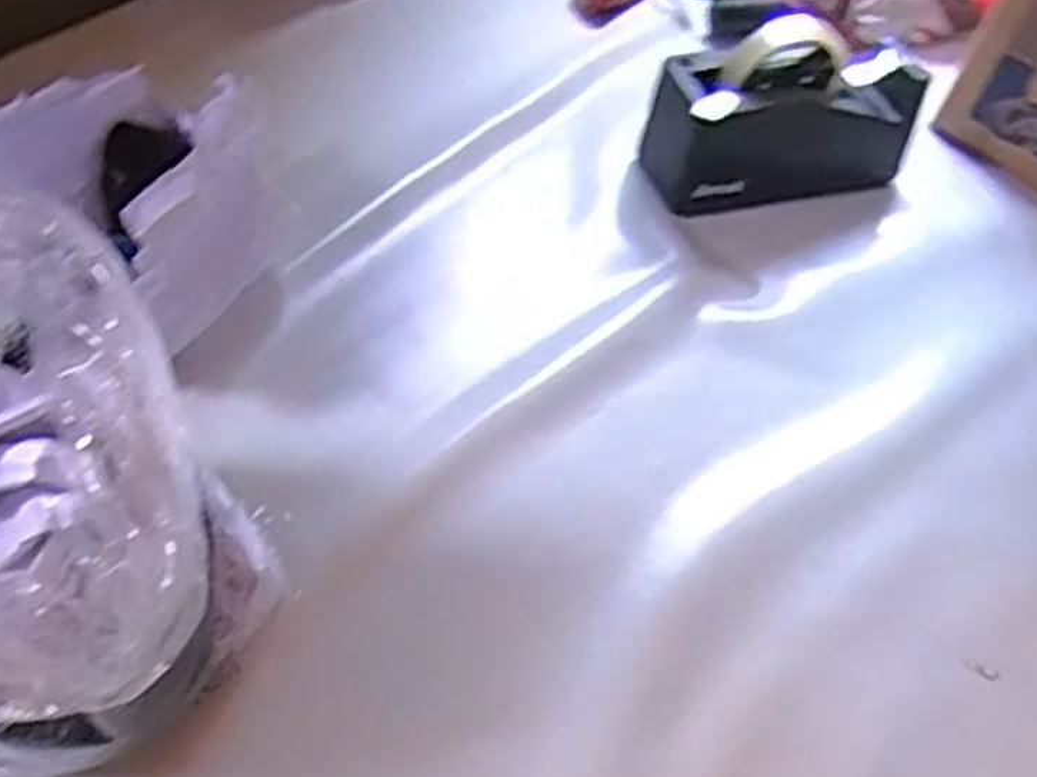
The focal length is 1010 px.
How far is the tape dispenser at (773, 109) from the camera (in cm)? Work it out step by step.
Endpoints: (643, 128), (930, 83)
True span: about 21.7 cm
Apparent span = sqrt((930 - 643)^2 + (128 - 83)^2) = 291 px
Distance from the camera = focal length * true span / apparent span = 1010 * 21.7 / 291 = 75.3 cm
